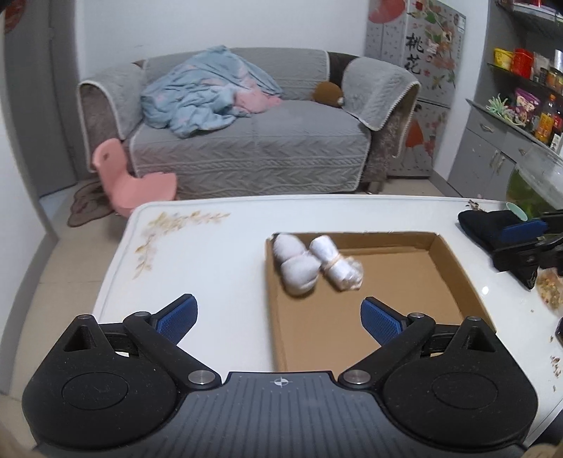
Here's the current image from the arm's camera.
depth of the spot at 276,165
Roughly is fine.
Approx. 122 centimeters.

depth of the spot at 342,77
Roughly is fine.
Approx. 145 centimeters.

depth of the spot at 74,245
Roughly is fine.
Approx. 107 centimeters.

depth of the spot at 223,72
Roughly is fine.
Approx. 123 centimeters.

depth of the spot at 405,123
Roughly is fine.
Approx. 120 centimeters.

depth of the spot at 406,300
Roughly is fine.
Approx. 38 centimeters.

